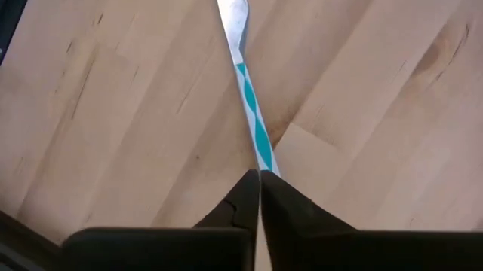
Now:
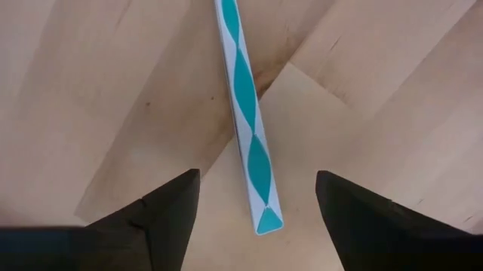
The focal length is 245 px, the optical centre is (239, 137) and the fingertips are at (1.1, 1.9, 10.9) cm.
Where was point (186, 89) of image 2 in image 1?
[223, 145]
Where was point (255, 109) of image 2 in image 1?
[271, 155]
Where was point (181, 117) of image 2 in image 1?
[220, 165]
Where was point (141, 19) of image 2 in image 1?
[195, 102]
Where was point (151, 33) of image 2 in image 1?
[201, 110]
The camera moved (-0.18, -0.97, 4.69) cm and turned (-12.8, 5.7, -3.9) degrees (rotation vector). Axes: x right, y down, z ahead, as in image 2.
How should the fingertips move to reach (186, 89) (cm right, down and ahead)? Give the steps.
Same point in image 1: (223, 145)
Lens distortion: small, but the parallax is too slight for a reliable depth
Depth: about 11.0 cm
Right of the camera = (x - centre x) * depth / focal length = (186 - 239) * 11.0 / 245 = -2.4 cm
Down from the camera = (y - centre y) * depth / focal length = (89 - 137) * 11.0 / 245 = -2.2 cm
From the fingertips = (right, down, depth) - fingertips = (-2.4, -2.2, 11.0) - (1.1, 1.9, 10.9) = (-3.5, -4.1, 0.1) cm
Would closing now pinch that exact spot? no
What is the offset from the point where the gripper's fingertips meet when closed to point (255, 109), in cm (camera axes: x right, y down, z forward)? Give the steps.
Same point in image 1: (271, 155)
Lens distortion: small
Without the rotation = (271, 155) rotated by (12.8, -5.7, 3.9) degrees = (247, 101)
Disparity in x = 247 - 255 = -8 px, too small to triangulate
Depth: about 10.3 cm
Right of the camera = (x - centre x) * depth / focal length = (255 - 239) * 10.3 / 245 = 0.7 cm
Down from the camera = (y - centre y) * depth / focal length = (109 - 137) * 10.3 / 245 = -1.2 cm
From the fingertips = (right, down, depth) - fingertips = (0.7, -1.2, 10.3) - (1.1, 1.9, 10.9) = (-0.4, -3.1, -0.6) cm
Would closing now pinch that exact spot? no
